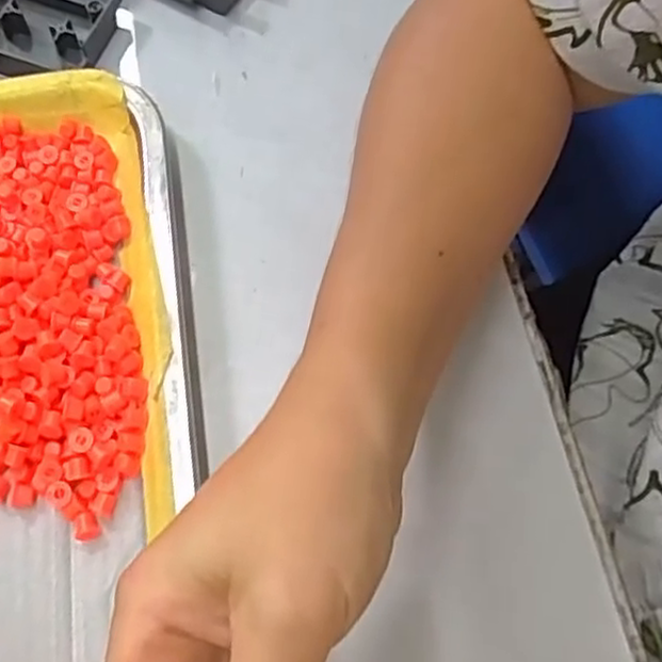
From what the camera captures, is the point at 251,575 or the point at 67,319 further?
the point at 67,319

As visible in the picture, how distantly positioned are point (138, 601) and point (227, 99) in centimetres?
23.7

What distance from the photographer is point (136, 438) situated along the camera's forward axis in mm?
283

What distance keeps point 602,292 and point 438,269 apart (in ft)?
0.705

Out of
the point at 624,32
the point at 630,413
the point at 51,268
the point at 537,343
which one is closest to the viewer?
the point at 624,32

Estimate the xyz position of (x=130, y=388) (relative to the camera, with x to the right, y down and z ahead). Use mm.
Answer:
(-76, 21, 283)

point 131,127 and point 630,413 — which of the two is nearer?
point 131,127

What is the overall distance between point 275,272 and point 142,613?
0.161 meters

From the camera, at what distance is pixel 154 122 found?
0.313 meters

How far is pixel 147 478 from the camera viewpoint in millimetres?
278

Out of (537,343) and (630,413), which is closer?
(537,343)

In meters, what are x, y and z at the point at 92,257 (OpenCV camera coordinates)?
(-0.100, -0.031, 0.306)

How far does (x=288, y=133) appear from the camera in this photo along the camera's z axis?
34.3cm

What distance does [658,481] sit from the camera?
298 millimetres

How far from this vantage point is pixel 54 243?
0.303 meters

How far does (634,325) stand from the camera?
41.4 cm

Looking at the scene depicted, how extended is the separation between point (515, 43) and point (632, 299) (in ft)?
0.617

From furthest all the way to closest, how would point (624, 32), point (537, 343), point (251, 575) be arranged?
point (537, 343) > point (624, 32) > point (251, 575)

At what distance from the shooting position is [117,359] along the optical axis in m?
0.285

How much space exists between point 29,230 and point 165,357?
86 millimetres

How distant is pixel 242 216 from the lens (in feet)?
1.080

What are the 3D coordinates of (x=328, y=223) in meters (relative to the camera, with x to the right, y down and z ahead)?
(-0.002, -0.047, 0.328)

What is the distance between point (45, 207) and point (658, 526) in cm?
26.5
